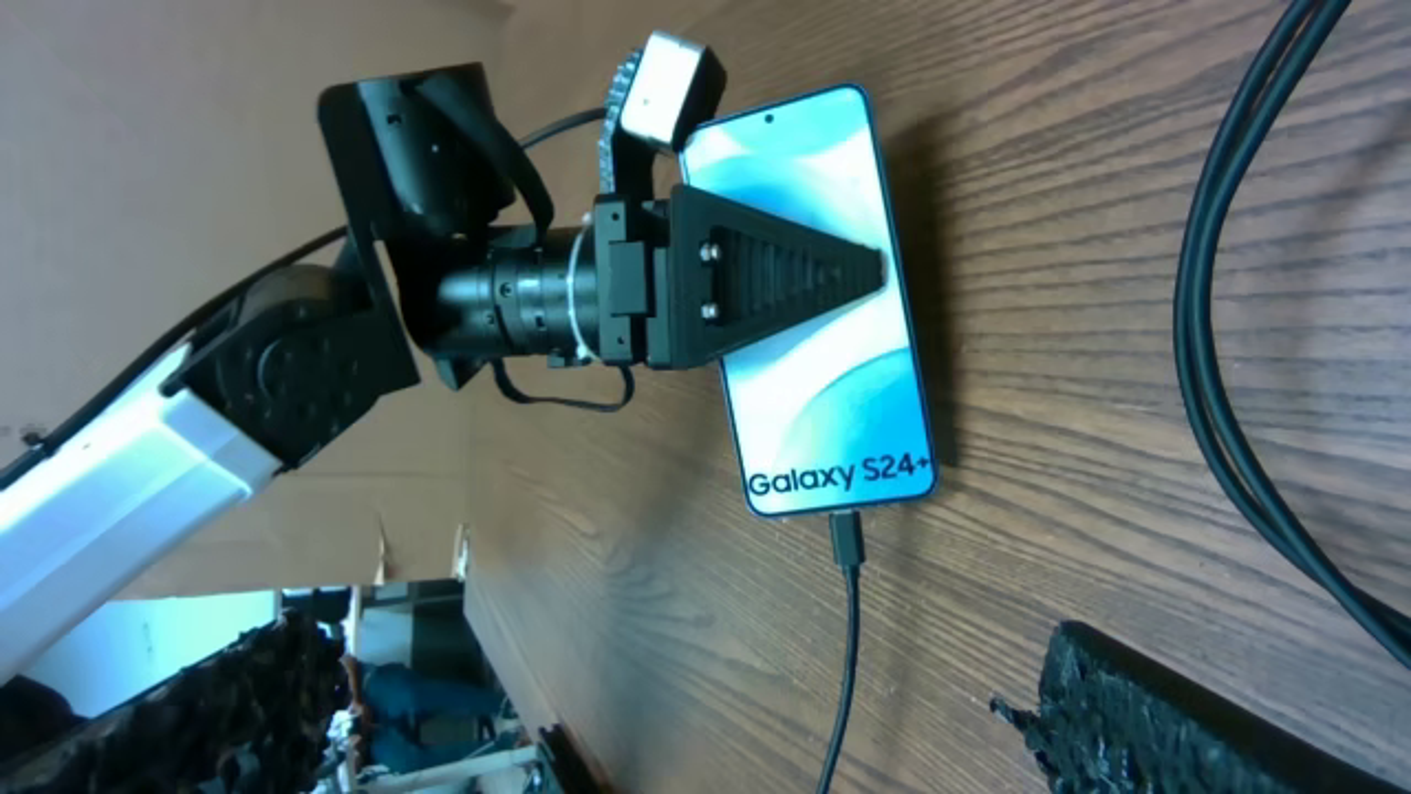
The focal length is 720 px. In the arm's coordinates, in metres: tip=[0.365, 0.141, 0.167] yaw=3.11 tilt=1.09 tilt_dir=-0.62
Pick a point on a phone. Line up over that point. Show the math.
Phone: pixel (825, 395)
Spot straight below the gripper: (1265, 560)
Gap right in the picture ~ -0.121 m
Gap up in the picture ~ 0.050 m
Picture right, in the arm's axes = (cos(yaw), sin(yaw)) = (cos(3.11), sin(3.11)) = (-1.000, 0.032)
Picture up, in the arm's axes = (-sin(yaw), cos(yaw)) = (-0.032, -1.000)
Move = gap right * picture right + gap up * picture up = -0.121 * (-1.000, 0.032) + 0.050 * (-0.032, -1.000) = (0.119, -0.054) m
Goal = tip + move = (0.365, 0.141) + (0.119, -0.054) = (0.484, 0.087) m
Length of the move = sqrt(0.119**2 + (-0.054)**2) = 0.131 m
Lined up before the move (within 0.02 m)? 0.131 >= 0.02, so no
